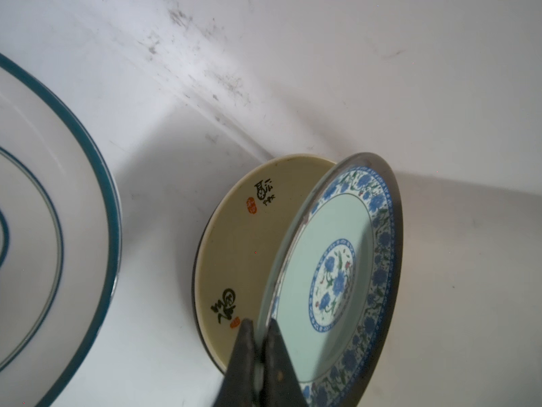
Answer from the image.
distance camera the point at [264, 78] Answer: 0.157 m
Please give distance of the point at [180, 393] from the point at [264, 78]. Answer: 0.201 m
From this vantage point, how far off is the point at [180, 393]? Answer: 0.145 m
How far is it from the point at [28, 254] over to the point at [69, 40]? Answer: 0.112 m
